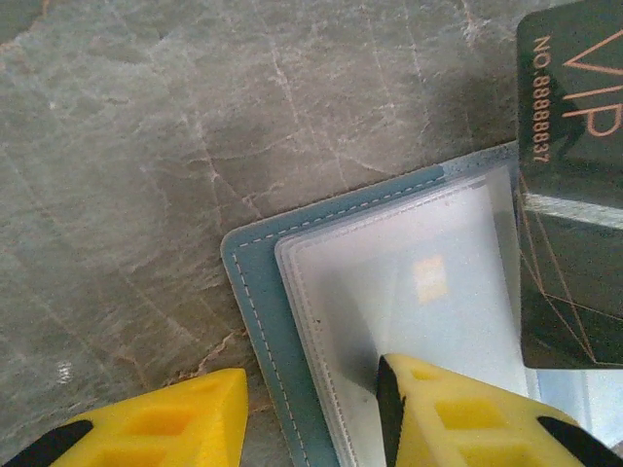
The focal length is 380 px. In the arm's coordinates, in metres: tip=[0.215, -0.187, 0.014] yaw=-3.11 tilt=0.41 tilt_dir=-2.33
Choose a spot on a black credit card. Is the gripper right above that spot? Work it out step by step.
Black credit card: at (569, 44)
Spot straight below the gripper: (311, 375)
Error right in the image ~ 0.047 m
Error up in the image ~ 0.074 m
Image right, in the arm's axes = (cos(yaw), sin(yaw)) = (cos(-3.11), sin(-3.11)) = (-1.000, -0.032)
Image up, in the arm's axes = (-sin(yaw), cos(yaw)) = (0.032, -1.000)
Move = error right * image right + error up * image up = 0.047 * (-1.000, -0.032) + 0.074 * (0.032, -1.000) = (-0.045, -0.076) m
New position = tip + move = (0.215, -0.187) + (-0.045, -0.076) = (0.170, -0.263) m
Length of the move = sqrt((-0.045)**2 + (-0.076)**2) = 0.088 m
Lined up (within 0.02 m)? 0.088 >= 0.02, so no
